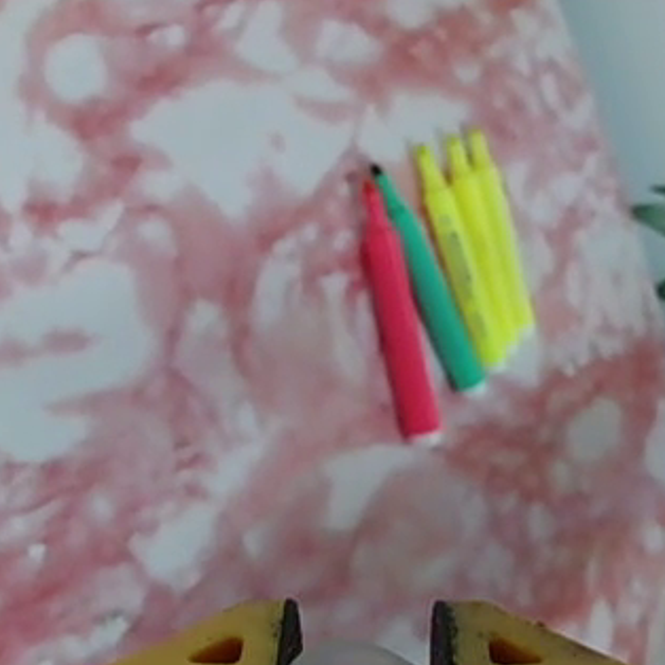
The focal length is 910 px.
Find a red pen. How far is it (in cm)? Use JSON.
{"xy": [384, 253], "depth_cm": 40.6}
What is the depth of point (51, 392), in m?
0.268
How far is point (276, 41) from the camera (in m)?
0.408
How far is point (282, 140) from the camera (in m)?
0.392
